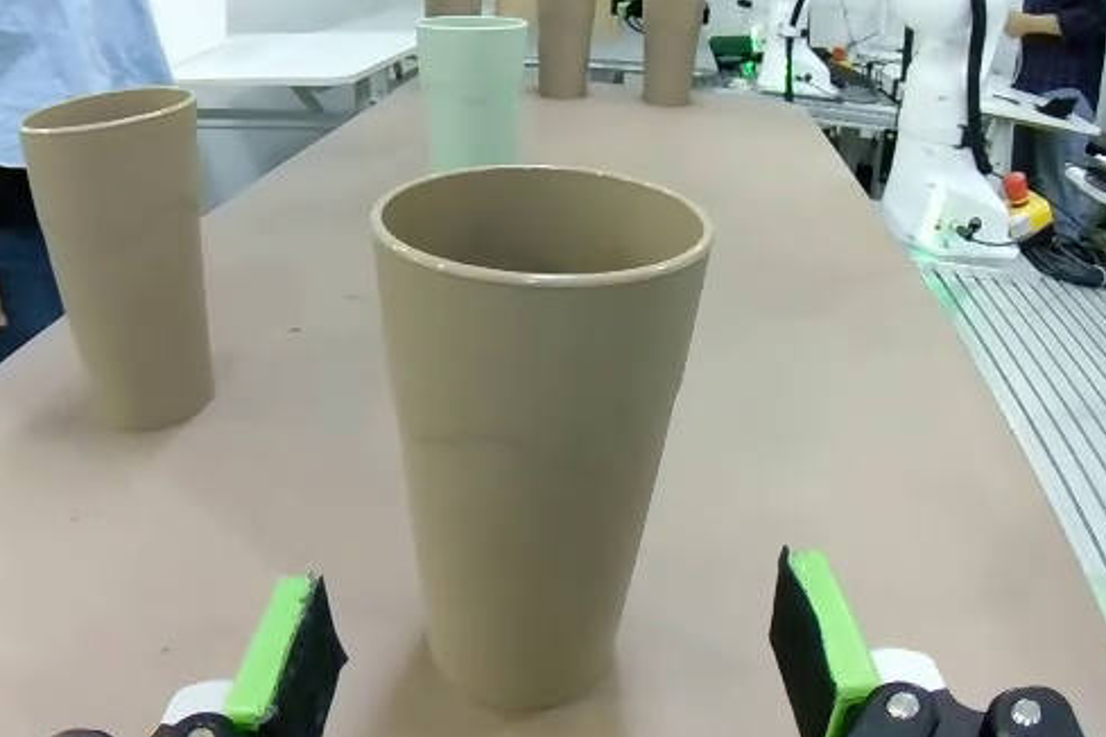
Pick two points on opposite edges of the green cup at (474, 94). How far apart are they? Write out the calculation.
Real span: about 7.4 cm
Endpoints: (426, 94), (521, 94)
Span in pixels = 521 - 426 = 95 px
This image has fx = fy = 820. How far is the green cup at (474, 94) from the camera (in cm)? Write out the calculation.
Depth = focal length * real span / span in pixels = 820 * 7.4 / 95 = 63.9 cm
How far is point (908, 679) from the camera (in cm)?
9.2
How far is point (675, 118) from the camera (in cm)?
101.8
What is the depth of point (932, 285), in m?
0.92
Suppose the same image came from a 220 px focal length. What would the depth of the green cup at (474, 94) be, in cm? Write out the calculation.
Depth = focal length * real span / span in pixels = 220 * 7.4 / 95 = 17.1 cm
